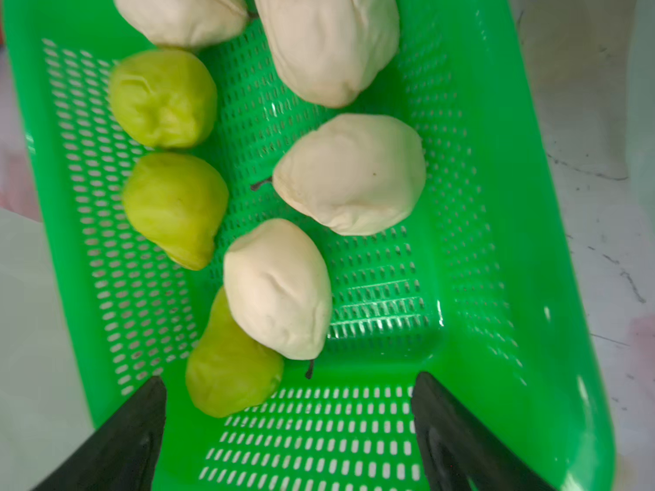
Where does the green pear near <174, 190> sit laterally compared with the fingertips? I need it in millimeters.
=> That's 76mm to the left.
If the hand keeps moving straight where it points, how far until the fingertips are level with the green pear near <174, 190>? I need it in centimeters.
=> 12.2cm more.
